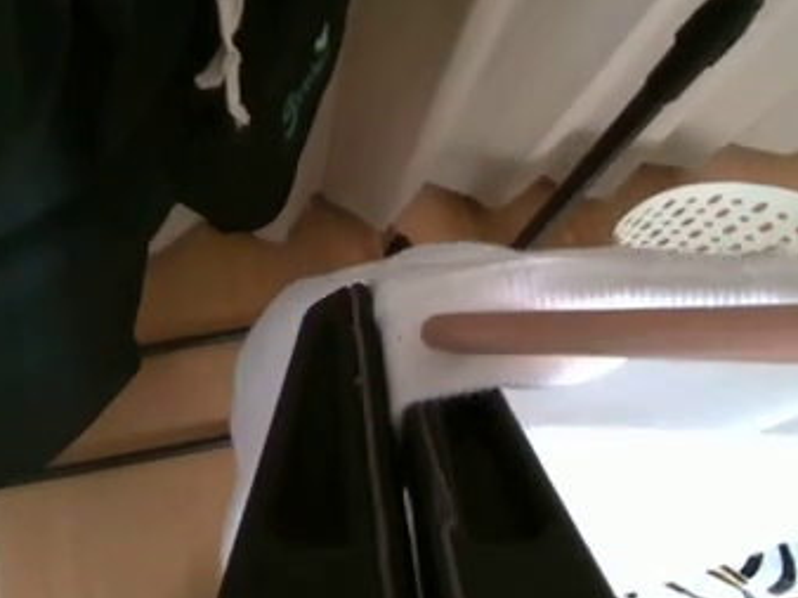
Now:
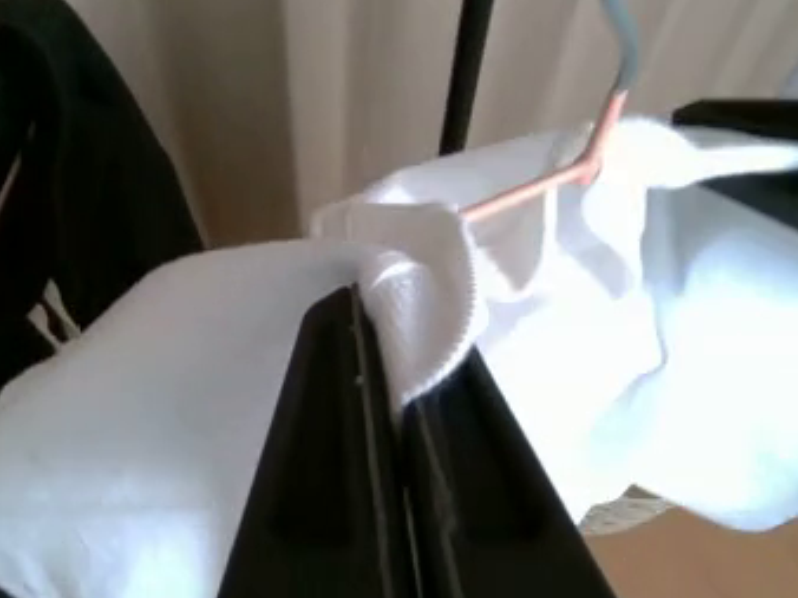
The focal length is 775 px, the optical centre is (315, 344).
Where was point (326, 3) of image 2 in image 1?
out of view
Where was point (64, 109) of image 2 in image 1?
out of view
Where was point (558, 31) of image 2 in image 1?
out of view
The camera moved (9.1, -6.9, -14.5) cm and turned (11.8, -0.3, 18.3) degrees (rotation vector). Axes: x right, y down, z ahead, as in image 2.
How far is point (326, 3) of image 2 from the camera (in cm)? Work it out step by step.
In image 1: out of view, so can't triangulate
Depth by eye ~ 70.8 cm
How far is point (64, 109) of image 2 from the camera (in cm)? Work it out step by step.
In image 1: out of view, so can't triangulate
Depth by eye ~ 46.5 cm
